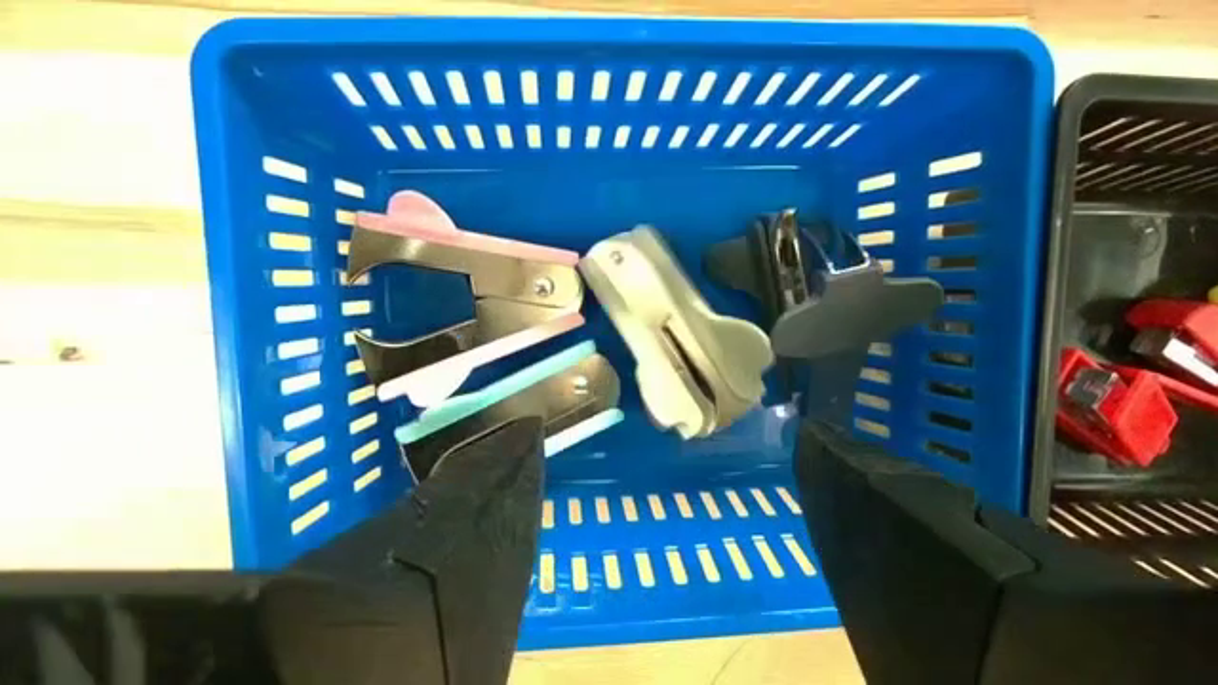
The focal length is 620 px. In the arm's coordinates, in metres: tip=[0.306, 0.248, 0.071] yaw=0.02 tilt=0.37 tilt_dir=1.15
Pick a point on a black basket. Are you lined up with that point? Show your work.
Black basket: pixel (1135, 183)
Going straight down, the gripper lands at: (625, 423)
Gap right in the image ≈ 0.142 m
Gap up in the image ≈ 0.063 m
Image right, in the arm's axes = (cos(yaw), sin(yaw)) = (cos(0.02), sin(0.02)) = (1.000, 0.020)
Image up, in the arm's axes = (-sin(yaw), cos(yaw)) = (-0.020, 1.000)
Move = gap right × image right + gap up × image up = 0.142 × (1.000, 0.020) + 0.063 × (-0.020, 1.000) = (0.141, 0.066) m
Target = tip + move = (0.306, 0.248) + (0.141, 0.066) = (0.447, 0.314) m
Length of the move = √(0.141² + 0.066²) = 0.156 m
Lined up (within 0.02 m)? 0.156 ≥ 0.02, so no
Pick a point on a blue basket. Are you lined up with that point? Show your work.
Blue basket: pixel (577, 126)
Going straight down, the gripper lands at: (625, 423)
Gap right in the image ≈ -0.013 m
Gap up in the image ≈ 0.069 m
Image right, in the arm's axes = (cos(yaw), sin(yaw)) = (cos(0.02), sin(0.02)) = (1.000, 0.020)
Image up, in the arm's axes = (-sin(yaw), cos(yaw)) = (-0.020, 1.000)
Move = gap right × image right + gap up × image up = -0.013 × (1.000, 0.020) + 0.069 × (-0.020, 1.000) = (-0.014, 0.069) m
Target = tip + move = (0.306, 0.248) + (-0.014, 0.069) = (0.292, 0.317) m
Length of the move = √((-0.014)² + 0.069²) = 0.070 m
Lined up (within 0.02 m)? 0.070 ≥ 0.02, so no
